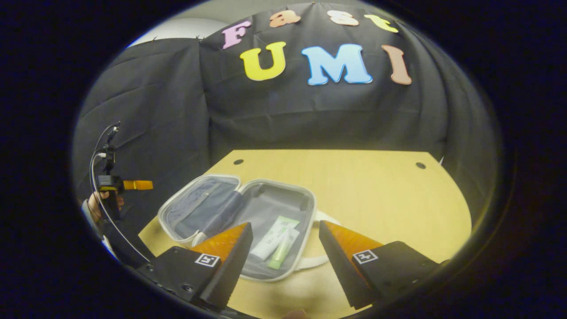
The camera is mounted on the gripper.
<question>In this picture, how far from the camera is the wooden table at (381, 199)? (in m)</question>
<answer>0.343 m</answer>
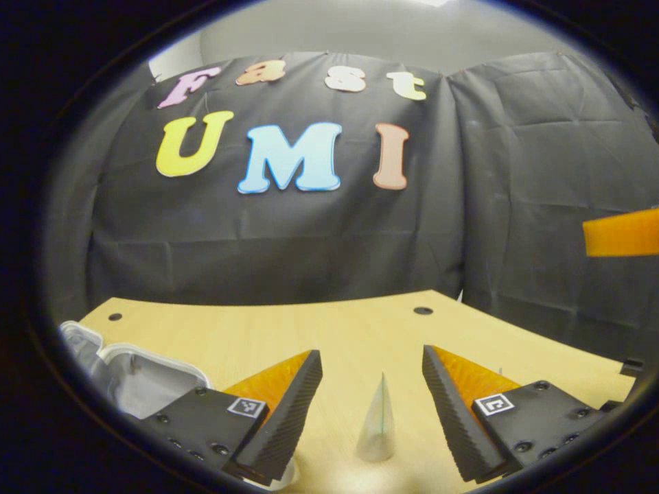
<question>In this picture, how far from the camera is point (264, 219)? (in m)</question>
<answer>0.845 m</answer>
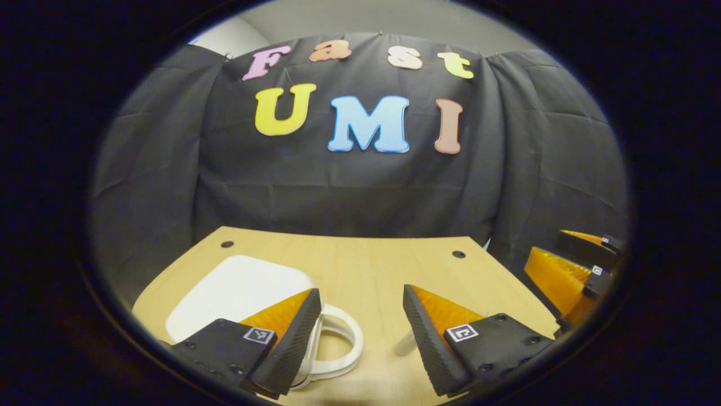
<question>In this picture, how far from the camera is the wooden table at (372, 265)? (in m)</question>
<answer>0.573 m</answer>
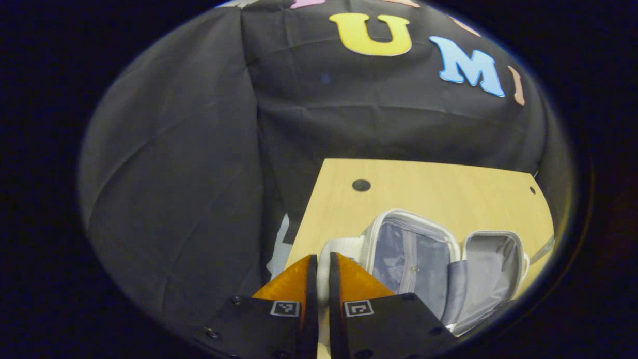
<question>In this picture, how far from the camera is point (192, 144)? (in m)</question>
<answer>0.531 m</answer>
